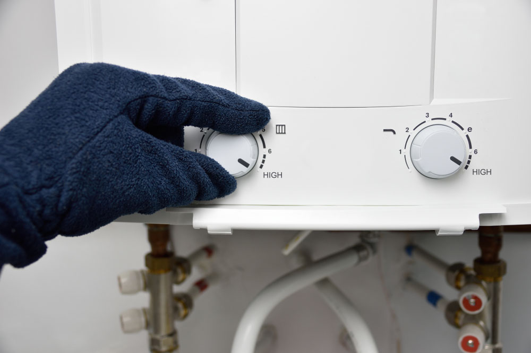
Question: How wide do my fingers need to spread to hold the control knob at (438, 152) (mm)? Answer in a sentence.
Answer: I'd estimate 42 mm.

